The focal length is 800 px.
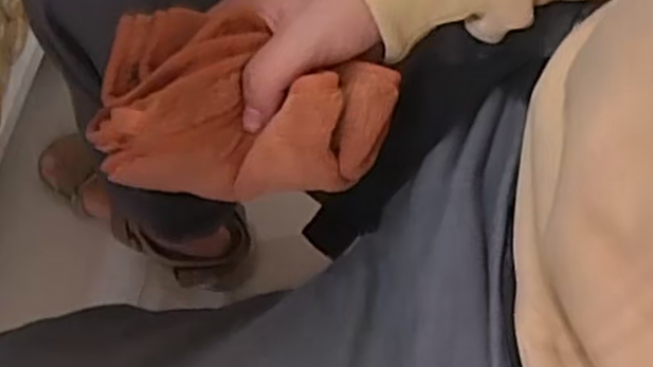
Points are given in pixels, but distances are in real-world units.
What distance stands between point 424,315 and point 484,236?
0.166ft

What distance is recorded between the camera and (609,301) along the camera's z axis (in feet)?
1.013

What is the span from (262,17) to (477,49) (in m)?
0.118

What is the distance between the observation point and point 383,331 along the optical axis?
0.432 m

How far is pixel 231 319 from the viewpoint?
0.433 m

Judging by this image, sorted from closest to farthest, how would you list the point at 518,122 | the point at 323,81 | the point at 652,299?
the point at 652,299 < the point at 323,81 < the point at 518,122

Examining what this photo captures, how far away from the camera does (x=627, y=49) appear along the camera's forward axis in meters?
0.288

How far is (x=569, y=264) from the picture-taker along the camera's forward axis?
32.0 centimetres

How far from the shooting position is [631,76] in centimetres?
28.6

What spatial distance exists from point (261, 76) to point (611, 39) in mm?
159

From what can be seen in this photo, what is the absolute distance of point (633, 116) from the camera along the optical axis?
28.8 centimetres

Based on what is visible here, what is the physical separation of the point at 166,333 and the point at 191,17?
0.527 ft

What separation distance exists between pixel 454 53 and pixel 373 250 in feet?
0.409

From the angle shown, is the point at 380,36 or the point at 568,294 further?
the point at 380,36

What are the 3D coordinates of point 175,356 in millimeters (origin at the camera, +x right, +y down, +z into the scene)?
(-77, 88, 396)

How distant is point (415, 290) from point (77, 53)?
251 millimetres

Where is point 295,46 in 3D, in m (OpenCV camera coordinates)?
(-0.015, -0.064, 0.379)

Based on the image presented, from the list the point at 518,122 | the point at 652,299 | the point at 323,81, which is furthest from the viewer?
the point at 518,122

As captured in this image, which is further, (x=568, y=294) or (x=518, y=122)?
(x=518, y=122)

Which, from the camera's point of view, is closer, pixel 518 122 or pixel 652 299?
pixel 652 299

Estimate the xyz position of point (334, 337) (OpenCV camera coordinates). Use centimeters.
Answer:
(0.4, 8.2, 42.2)

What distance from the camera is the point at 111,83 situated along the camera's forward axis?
379 millimetres

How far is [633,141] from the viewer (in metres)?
0.289
